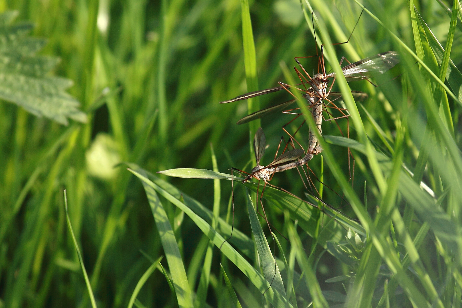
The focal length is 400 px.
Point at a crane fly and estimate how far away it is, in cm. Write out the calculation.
Pixel: (322, 89)
Opposite edges: (238, 123), (398, 58)
Size in pixels = sqrt((398 - 238)^2 + (123 - 58)^2) = 173 px
Actual size: about 4.5 cm
Distance from the camera = focal length * actual size / size in pixels = 400 * 4.5 / 173 = 10.4 cm
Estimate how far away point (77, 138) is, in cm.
14.2
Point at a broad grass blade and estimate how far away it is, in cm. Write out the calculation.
Pixel: (264, 250)
Opposite edges: (245, 189), (284, 296)
Size in pixels = sqrt((284 - 245)^2 + (296 - 189)^2) = 114 px
Actual size: about 2.4 cm
Distance from the camera = focal length * actual size / size in pixels = 400 * 2.4 / 114 = 8.4 cm
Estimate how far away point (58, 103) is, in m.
0.14
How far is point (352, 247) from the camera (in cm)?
8.6
